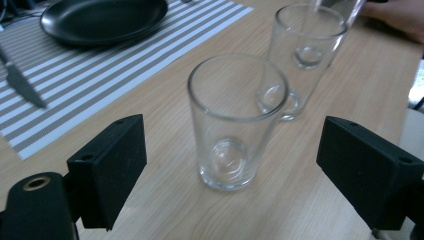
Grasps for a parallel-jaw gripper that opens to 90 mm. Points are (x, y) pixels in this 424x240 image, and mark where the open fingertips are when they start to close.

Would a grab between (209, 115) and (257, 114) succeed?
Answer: No

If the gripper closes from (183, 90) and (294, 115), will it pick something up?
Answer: Yes

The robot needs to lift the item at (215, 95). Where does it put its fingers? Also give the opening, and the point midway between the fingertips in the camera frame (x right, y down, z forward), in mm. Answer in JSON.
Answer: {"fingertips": [[176, 105], [293, 120]], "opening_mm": 85, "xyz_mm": [16, -5, 157]}

